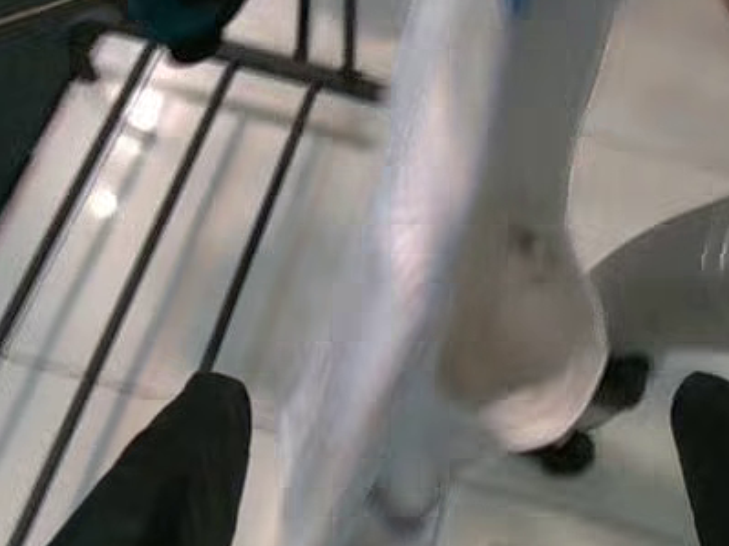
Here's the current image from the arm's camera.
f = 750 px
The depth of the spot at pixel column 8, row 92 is 95.9 cm.
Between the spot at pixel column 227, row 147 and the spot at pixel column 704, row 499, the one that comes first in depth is the spot at pixel column 704, row 499.
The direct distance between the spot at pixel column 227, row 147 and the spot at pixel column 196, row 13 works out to 55.3 cm.
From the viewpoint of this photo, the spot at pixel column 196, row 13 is 41.3 cm away.
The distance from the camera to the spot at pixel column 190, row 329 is 84.3 cm.
